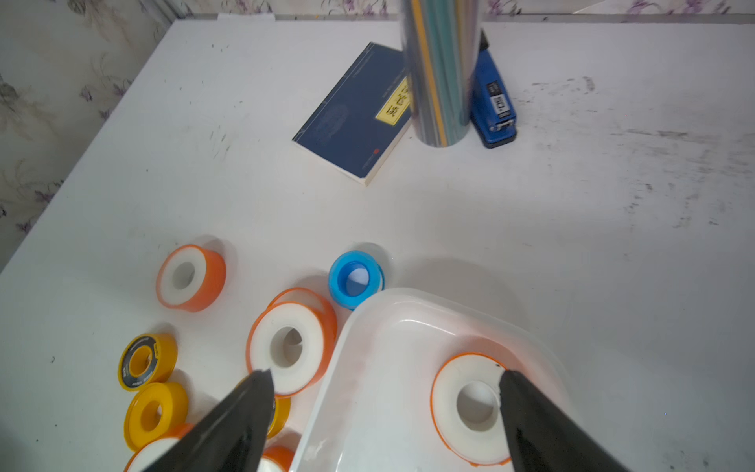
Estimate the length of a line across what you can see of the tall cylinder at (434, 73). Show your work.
Physical size ~ 6.1 cm
Edges: (407, 73), (474, 73)
Apparent size = 474 - 407 = 67 px
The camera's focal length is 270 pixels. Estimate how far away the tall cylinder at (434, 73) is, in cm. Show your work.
Depth = focal length * physical size / apparent size = 270 * 6.1 / 67 = 24.6 cm
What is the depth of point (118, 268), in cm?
35.9
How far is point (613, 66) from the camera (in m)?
0.307
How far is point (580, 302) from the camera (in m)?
0.235
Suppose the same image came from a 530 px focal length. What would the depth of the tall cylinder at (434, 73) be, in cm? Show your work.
Depth = focal length * physical size / apparent size = 530 * 6.1 / 67 = 48.3 cm
